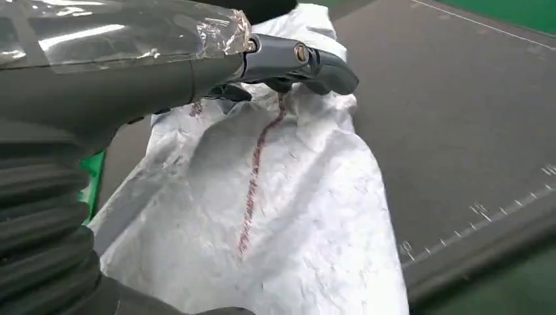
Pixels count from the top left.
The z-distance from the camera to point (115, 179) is 292 millimeters.
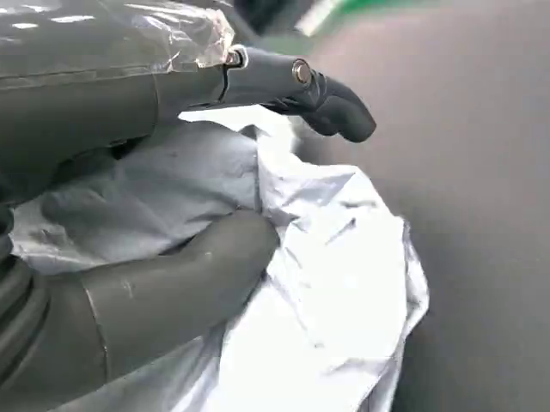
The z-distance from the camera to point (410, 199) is 157 millimeters.
